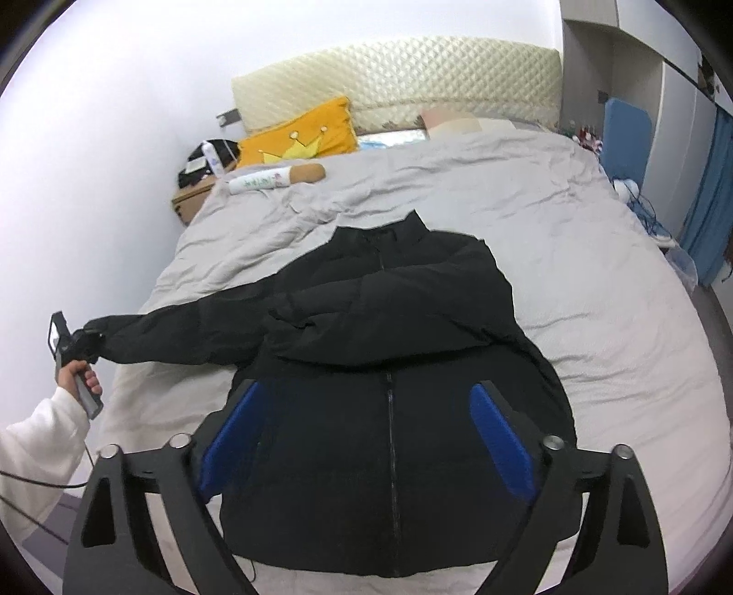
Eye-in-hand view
* **which farther the grey bedspread at 527,219 vs the orange crown pillow at 298,137:** the orange crown pillow
* **the wooden nightstand at 193,201 depth estimate:** 1.295 m
* **camera depth of the black puffer jacket at 388,348:** 0.439 m
* **d(the orange crown pillow at 298,137, the black puffer jacket at 388,348):** 1.207 m
* **the quilted headboard at 402,77 camera depth:** 1.036 m
